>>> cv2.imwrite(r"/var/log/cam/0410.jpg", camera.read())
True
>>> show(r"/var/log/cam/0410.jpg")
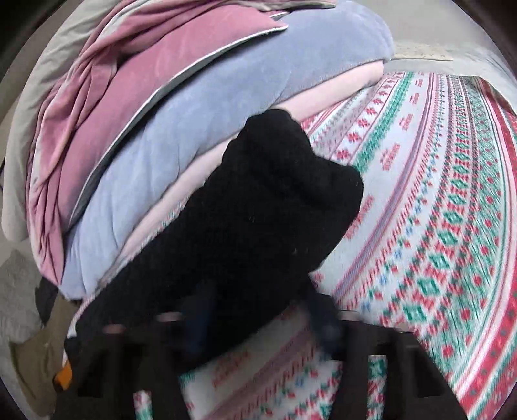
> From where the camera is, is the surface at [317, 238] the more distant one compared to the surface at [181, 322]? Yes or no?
Yes
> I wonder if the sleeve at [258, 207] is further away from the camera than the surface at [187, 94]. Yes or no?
No
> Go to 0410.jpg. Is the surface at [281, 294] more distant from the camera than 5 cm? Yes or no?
Yes
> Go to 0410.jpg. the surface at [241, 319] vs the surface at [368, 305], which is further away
The surface at [241, 319]
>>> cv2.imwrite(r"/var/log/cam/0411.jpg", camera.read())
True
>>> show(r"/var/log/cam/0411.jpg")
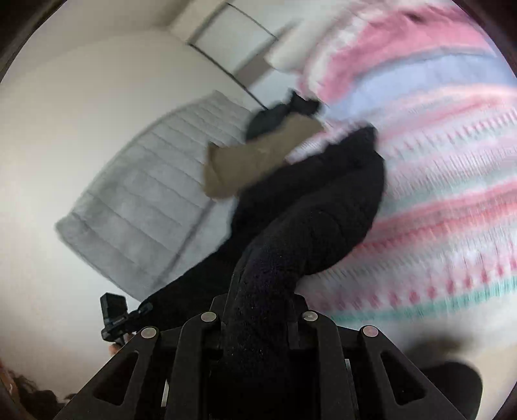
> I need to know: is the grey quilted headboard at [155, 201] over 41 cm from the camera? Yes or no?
Yes
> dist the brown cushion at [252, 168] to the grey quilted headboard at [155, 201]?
50.3 cm
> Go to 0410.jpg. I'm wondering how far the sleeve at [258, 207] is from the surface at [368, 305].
8.6 cm
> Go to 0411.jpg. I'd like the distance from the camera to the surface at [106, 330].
28.9 cm
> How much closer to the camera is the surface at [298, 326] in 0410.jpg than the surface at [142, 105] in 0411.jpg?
99.1 cm
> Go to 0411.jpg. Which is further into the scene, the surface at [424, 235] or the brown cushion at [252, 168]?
The brown cushion at [252, 168]
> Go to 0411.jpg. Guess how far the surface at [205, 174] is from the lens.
89.4 cm
